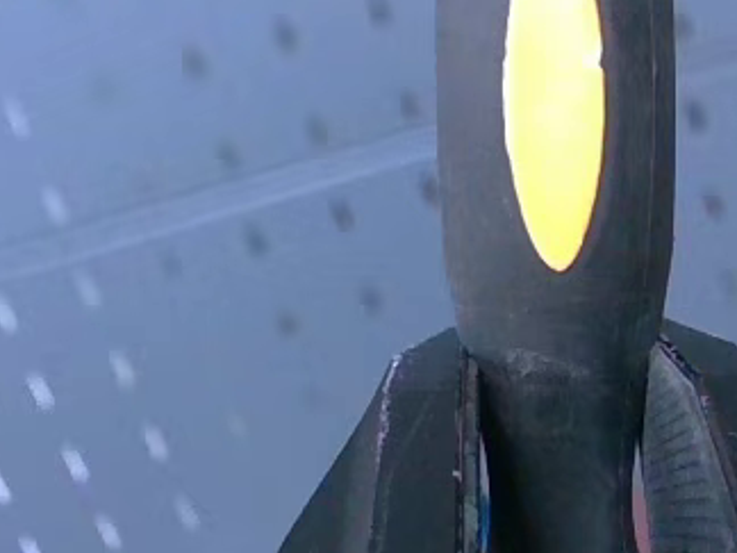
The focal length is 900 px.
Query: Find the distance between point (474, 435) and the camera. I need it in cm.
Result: 7.9 centimeters
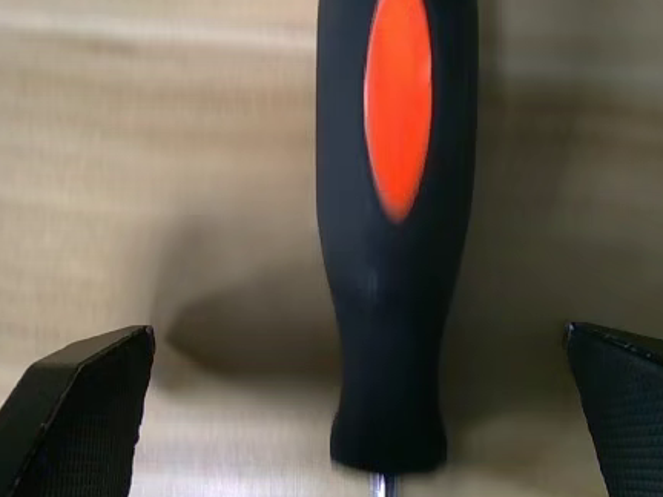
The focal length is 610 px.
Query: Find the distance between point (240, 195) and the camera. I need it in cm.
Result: 10.7 centimeters
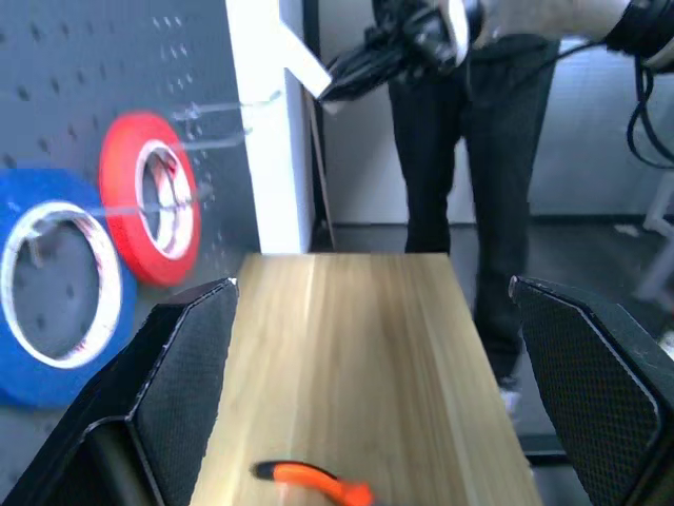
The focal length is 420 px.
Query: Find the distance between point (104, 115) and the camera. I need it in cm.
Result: 26.4 centimeters
